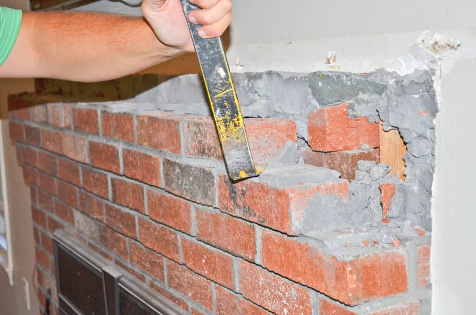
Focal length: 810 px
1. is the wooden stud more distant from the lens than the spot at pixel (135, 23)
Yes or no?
no
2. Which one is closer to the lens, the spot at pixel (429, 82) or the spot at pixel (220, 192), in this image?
spot at pixel (429, 82)
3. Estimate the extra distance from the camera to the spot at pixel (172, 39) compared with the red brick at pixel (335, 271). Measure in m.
0.20
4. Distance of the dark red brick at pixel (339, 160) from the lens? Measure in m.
1.24
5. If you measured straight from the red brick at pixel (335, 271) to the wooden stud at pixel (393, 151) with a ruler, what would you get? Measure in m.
0.21
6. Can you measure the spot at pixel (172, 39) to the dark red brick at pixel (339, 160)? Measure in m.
0.34
